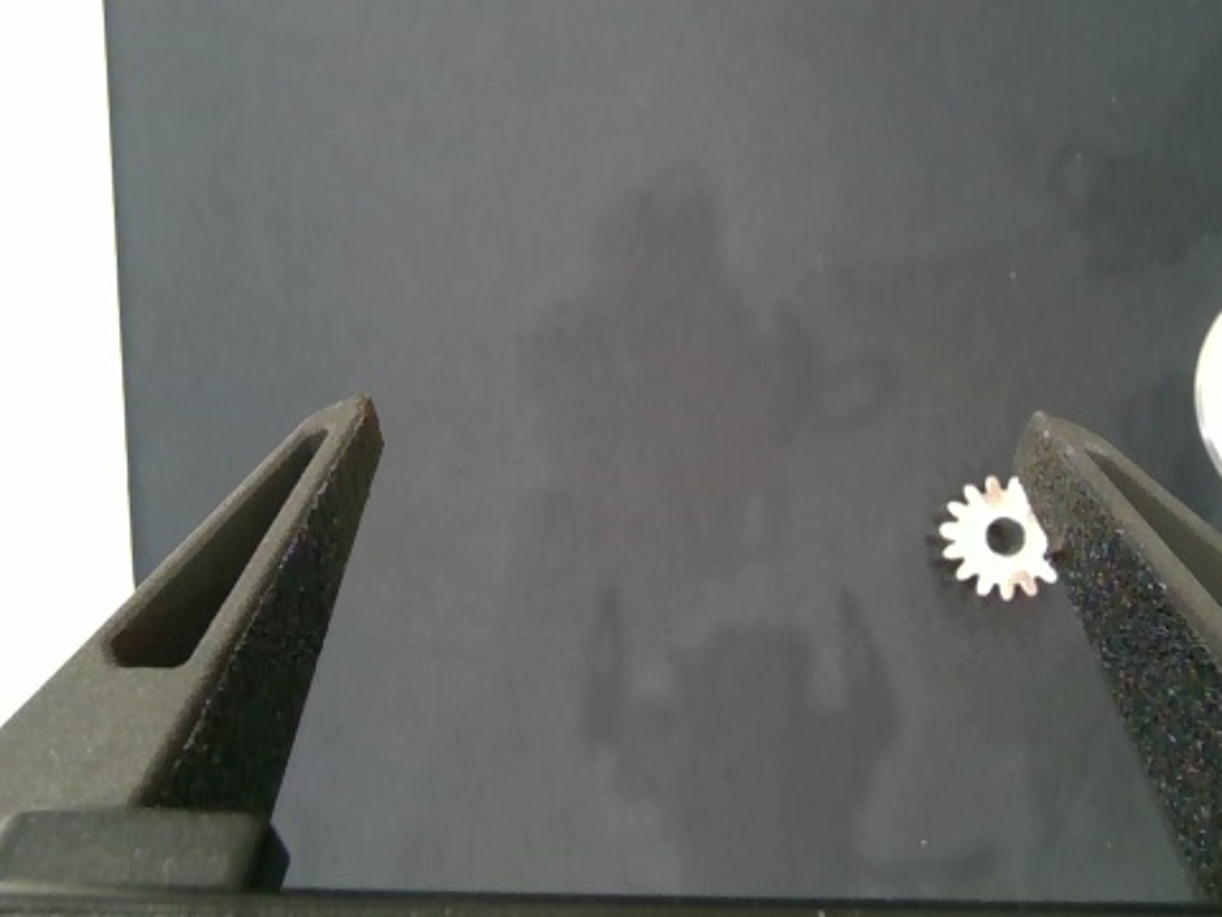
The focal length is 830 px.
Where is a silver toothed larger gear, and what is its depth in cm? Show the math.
Position in the image: (996, 536)
Opposite edges: (967, 488), (1015, 589)
Apparent span = sqrt((1015 - 967)^2 + (589 - 488)^2) = 112 px
Real span: about 4.6 cm
Distance from the camera = focal length * real span / apparent span = 830 * 4.6 / 112 = 34.1 cm
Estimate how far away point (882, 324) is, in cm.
39.1
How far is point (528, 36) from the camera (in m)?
0.443
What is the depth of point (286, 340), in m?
0.429
